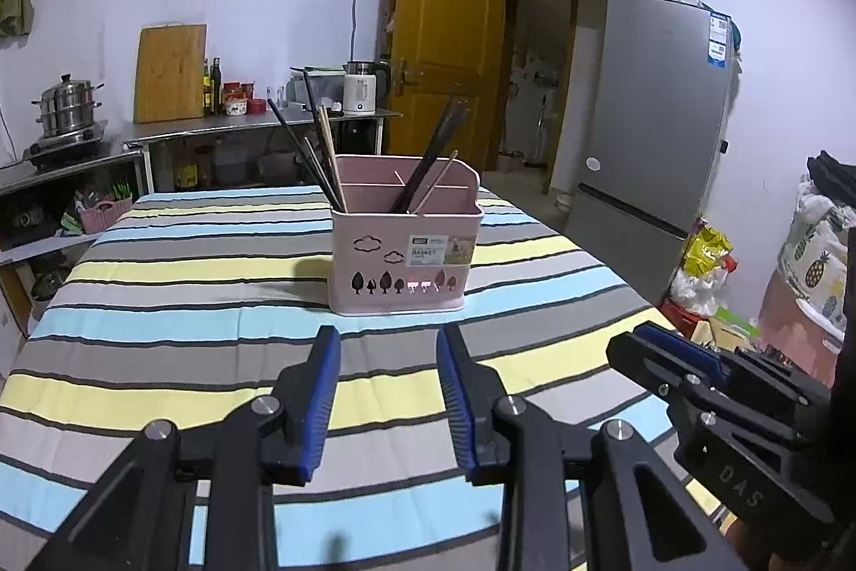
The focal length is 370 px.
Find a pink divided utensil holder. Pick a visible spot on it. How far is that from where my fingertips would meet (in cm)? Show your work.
Where the fingertips would meet: at (385, 336), depth ~ 13.1 cm
Pink divided utensil holder: at (393, 263), depth ~ 34.9 cm
Forward = object depth - fingertip depth = 34.9 - 13.1 = 21.8 cm
Right of the fingertips ~ 0.7 cm
Down from the fingertips ~ -1.4 cm
Straight-line distance = sqrt(forward**2 + right**2 + down**2) = sqrt(21.8**2 + 0.7**2 + (-1.4)**2) = 21.9 cm
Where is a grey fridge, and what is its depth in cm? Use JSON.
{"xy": [653, 145], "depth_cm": 95.7}
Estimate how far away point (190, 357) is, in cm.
28.0
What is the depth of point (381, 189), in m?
0.359
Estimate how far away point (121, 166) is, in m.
1.032
